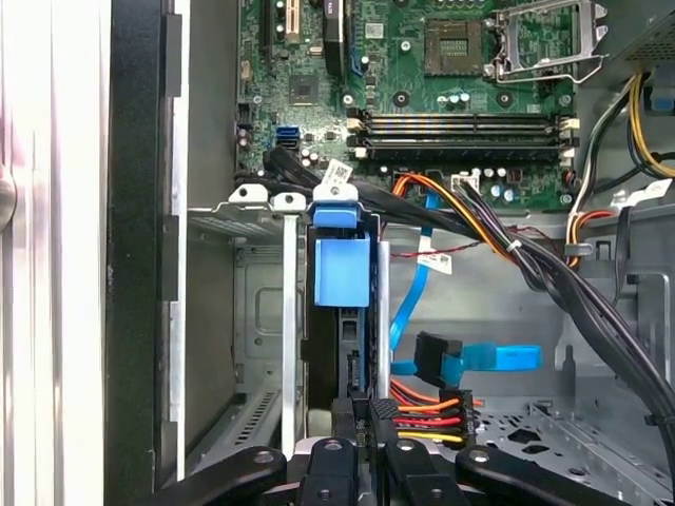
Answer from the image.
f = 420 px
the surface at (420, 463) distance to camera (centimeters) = 10.5
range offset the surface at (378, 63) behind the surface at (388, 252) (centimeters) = 13.2
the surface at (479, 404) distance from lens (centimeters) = 31.5
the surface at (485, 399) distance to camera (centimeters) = 31.7
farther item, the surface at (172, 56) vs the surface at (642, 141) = surface at (642, 141)
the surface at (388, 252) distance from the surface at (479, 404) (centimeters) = 19.9
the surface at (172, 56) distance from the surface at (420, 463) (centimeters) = 16.0
